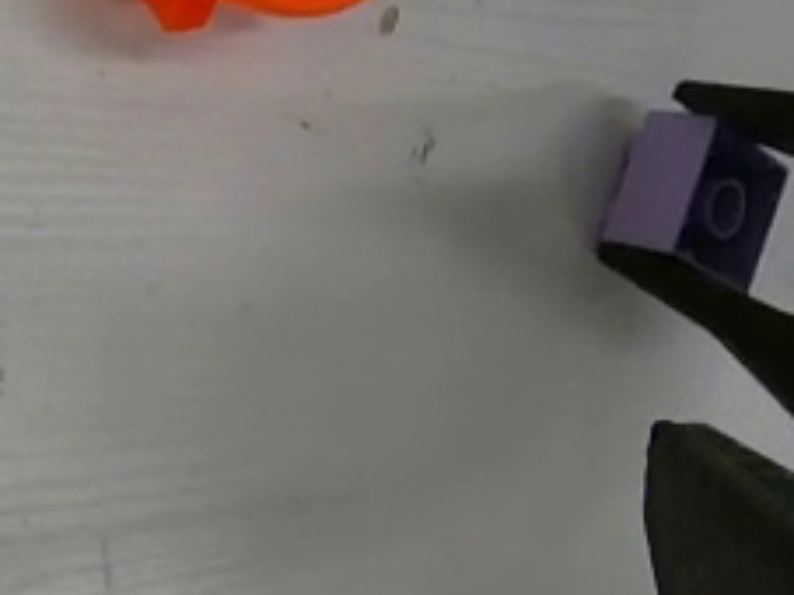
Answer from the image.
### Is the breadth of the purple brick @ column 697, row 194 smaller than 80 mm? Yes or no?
yes

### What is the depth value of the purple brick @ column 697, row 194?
about 28.7 cm

